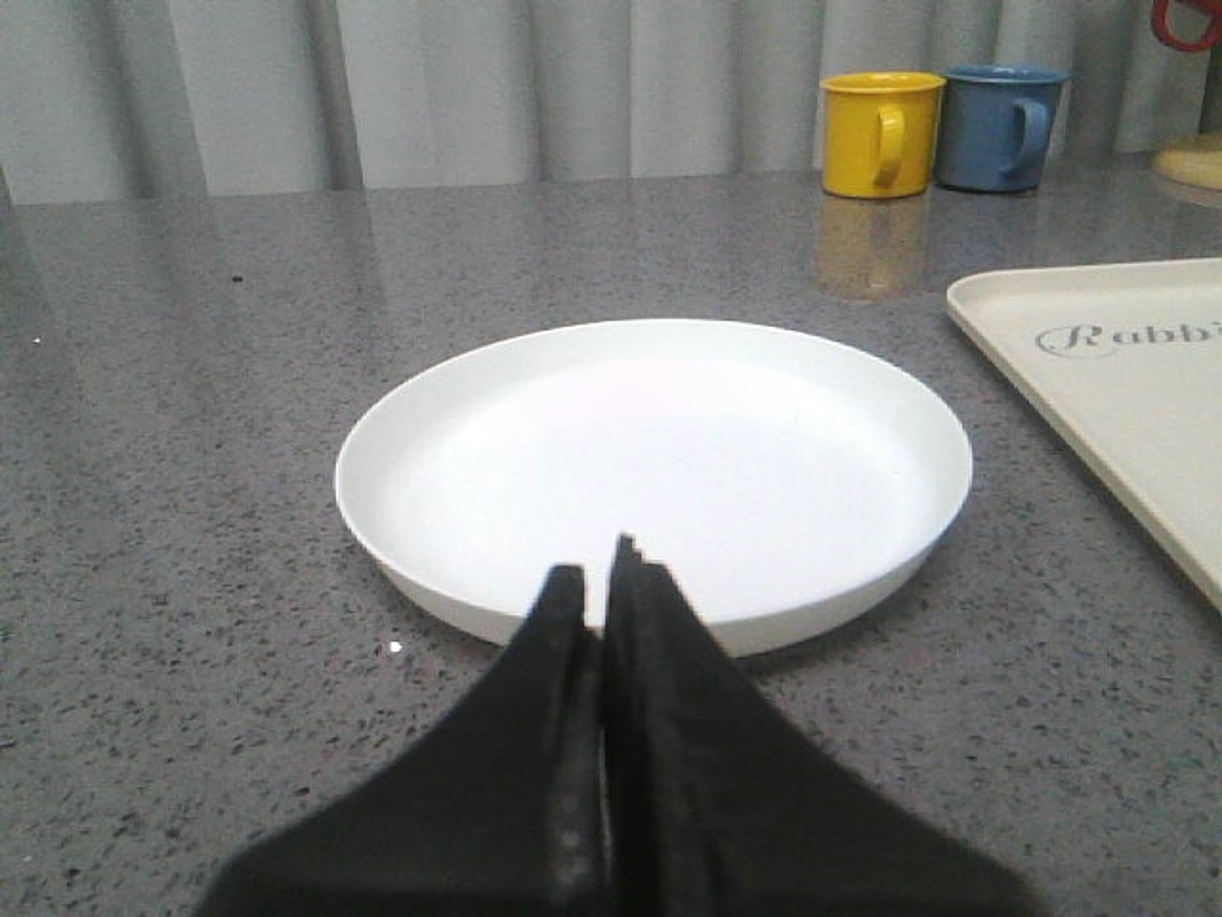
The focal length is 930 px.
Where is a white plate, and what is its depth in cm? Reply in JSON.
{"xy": [774, 463], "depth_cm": 29.8}
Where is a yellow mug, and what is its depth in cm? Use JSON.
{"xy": [881, 134], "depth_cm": 56.8}
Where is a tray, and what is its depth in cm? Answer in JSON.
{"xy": [1114, 344], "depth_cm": 36.5}
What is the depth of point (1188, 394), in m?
0.32
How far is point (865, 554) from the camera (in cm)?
25.1
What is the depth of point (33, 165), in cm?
68.0
